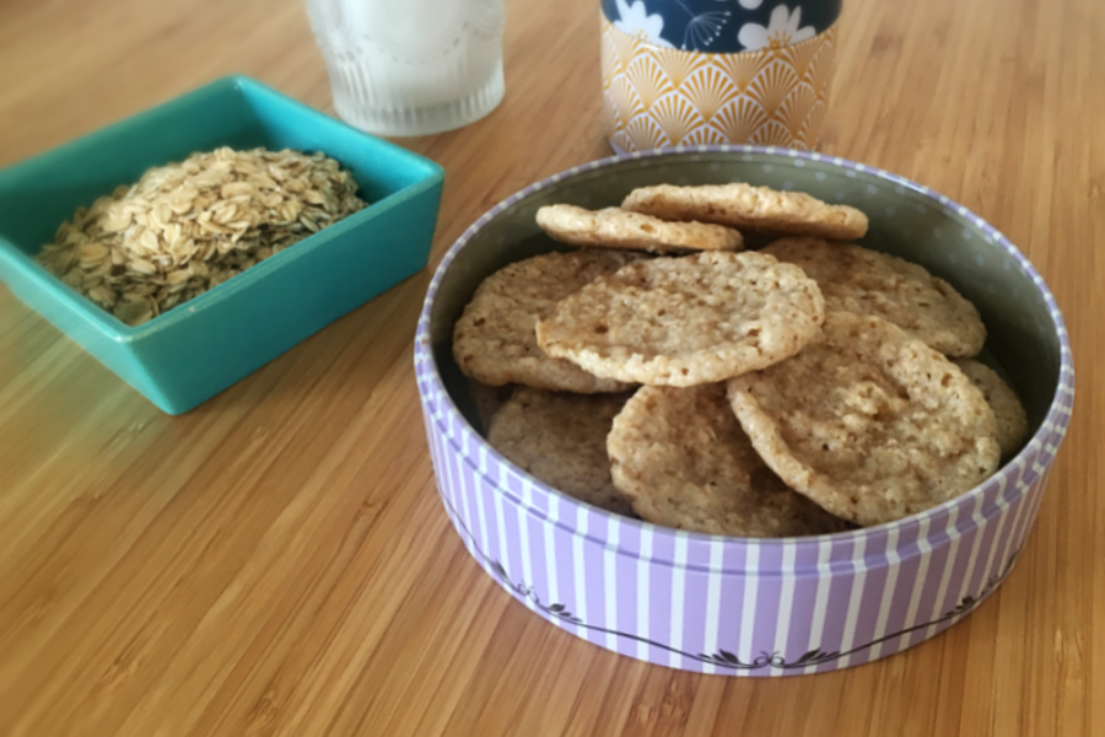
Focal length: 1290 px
[request] What's the spatial distance between the purple striped tin at (x=749, y=574) and the oat cookie at (x=686, y=318), in centimeters? Answer in JSON.
[reply] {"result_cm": 8.6}
[request] Range to the oat cookie at (x=686, y=318), in centimeters? Answer in JSON.
[reply] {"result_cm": 38.3}
[request] Say the depth of the stack of cookies. Answer in centimeters. Answer in JSON.
[reply] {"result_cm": 35.7}
[request] Length of the straight line joining the point at (x=792, y=58) and the stack of cookies at (x=733, y=365), in centimeters? Answer in JSON.
[reply] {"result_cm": 19.8}
[request] Can you tell how far the purple striped tin at (x=749, y=574) is from the camera, in centimeters? Answer in JSON.
[reply] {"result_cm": 33.0}
[request] How far does the point at (x=792, y=58) lie from the point of view of this shot, in centimeters? Answer in JSON.
[reply] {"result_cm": 50.7}
[request] Not the pixel distance, the real one: how far is the point at (x=571, y=273) from the point at (x=296, y=305), in centimeters? Answer in JSON.
[reply] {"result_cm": 10.4}
